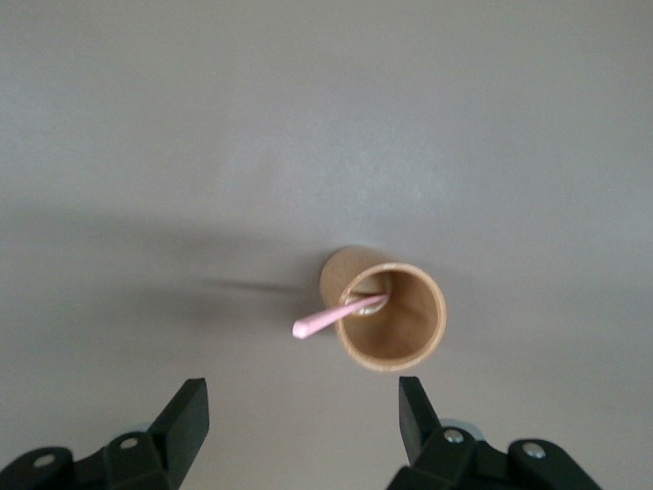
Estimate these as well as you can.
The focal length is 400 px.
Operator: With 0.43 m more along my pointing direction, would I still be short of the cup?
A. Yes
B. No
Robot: B
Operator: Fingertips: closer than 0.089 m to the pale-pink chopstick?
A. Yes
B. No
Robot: A
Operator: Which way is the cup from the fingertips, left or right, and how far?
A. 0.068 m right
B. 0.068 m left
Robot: A
